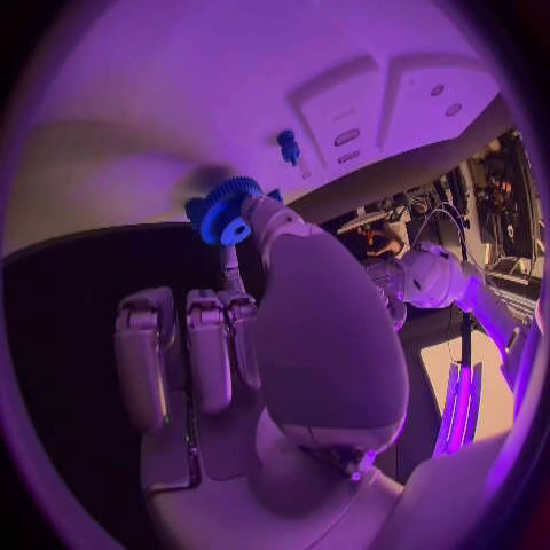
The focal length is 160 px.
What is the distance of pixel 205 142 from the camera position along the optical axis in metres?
0.081

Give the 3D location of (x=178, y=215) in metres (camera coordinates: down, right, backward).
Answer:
(-0.053, -0.104, -0.152)

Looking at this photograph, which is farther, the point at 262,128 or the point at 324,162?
the point at 324,162

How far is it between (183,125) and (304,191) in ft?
0.655

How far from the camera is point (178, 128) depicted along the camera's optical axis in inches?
2.42

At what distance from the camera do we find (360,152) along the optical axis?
13.5 centimetres

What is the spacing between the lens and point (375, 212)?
1258mm

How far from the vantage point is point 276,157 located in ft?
0.409

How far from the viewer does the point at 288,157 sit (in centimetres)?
10.3

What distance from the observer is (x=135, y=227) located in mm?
126

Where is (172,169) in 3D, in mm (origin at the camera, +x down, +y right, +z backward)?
(-60, -70, -88)

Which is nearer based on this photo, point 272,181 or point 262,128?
point 262,128

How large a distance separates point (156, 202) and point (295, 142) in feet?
0.406

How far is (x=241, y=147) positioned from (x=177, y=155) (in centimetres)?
4.6

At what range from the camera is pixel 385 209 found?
3.937ft

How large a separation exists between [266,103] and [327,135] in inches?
2.24

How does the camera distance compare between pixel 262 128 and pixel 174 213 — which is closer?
pixel 262 128

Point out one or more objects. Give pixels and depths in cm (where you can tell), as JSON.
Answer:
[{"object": "peg", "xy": [288, 144], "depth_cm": 9.9}, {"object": "gear", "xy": [228, 211]}]
